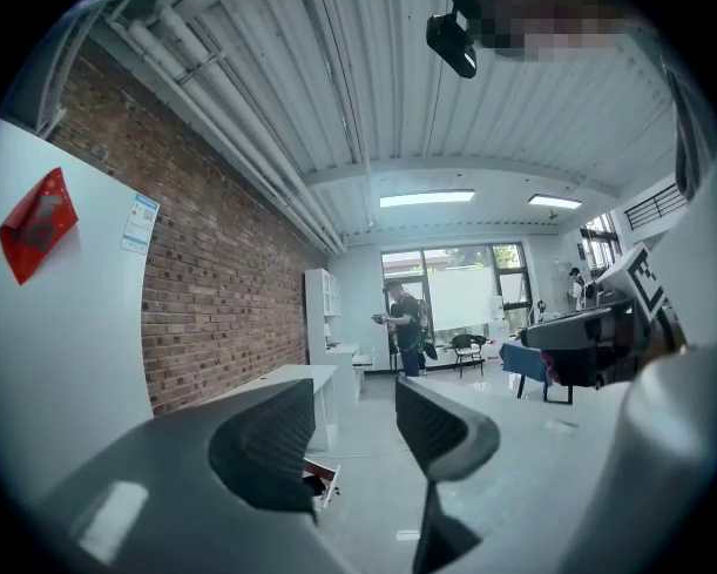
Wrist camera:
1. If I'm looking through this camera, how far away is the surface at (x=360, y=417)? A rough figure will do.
About 174 cm
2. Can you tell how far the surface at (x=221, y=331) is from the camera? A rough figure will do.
About 99 cm
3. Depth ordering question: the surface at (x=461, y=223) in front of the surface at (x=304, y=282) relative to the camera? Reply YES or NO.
NO
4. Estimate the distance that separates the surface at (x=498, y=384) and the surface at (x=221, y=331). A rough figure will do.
About 320 cm
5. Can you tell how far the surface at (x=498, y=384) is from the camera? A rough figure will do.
About 191 cm
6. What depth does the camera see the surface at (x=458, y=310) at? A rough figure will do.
About 335 cm
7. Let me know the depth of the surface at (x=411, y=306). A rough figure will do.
About 214 cm
